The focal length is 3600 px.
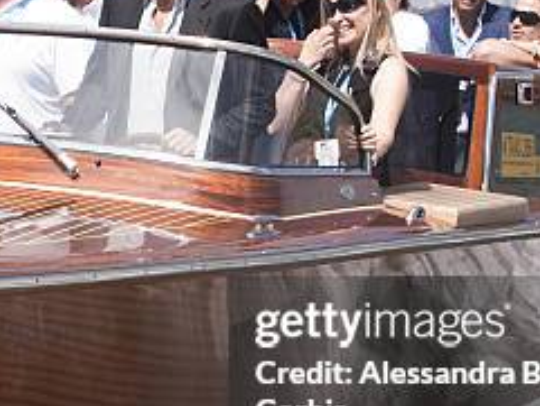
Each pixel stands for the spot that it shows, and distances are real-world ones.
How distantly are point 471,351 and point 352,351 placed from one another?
1.36 metres

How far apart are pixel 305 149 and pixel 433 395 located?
5.17 ft

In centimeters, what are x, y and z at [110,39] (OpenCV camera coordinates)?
(-49, -50, 1101)

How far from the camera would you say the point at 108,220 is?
410 inches

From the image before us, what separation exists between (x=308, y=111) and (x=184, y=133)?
596mm

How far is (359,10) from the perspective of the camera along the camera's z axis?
12.3 meters

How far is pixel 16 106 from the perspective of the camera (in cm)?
1111

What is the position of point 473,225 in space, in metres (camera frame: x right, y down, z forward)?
(0.68, 0.08, 12.15)

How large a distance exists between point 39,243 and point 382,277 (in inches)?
66.9

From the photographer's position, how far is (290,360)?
10967mm

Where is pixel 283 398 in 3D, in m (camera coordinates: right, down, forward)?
(0.04, 0.61, 11.20)

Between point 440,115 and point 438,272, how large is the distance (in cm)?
220

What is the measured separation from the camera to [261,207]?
1094cm

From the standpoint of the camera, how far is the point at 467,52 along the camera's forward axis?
16.0 m

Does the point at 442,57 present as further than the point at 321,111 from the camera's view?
Yes

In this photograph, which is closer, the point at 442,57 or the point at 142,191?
the point at 142,191

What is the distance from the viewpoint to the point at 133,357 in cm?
1006

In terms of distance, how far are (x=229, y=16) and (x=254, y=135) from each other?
622 millimetres

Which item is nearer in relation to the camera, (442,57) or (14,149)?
(14,149)

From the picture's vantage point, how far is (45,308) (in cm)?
950

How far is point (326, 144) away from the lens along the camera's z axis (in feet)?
38.2
